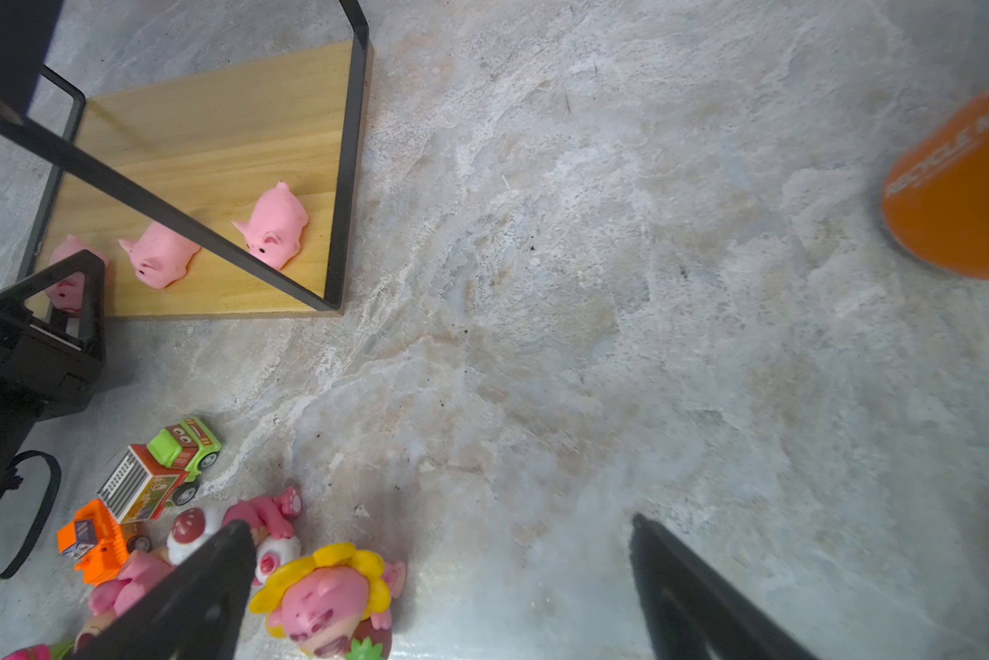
Q: For alignment with the pink figurine at (272, 233), how should the TCP move across and up or down in its own frame? Use inches.
A: left by 3.8, up by 1.0
Q: From this vantage point, how far off is the pink figurine at (272, 233)? Use inches. Number only.
A: 9.1
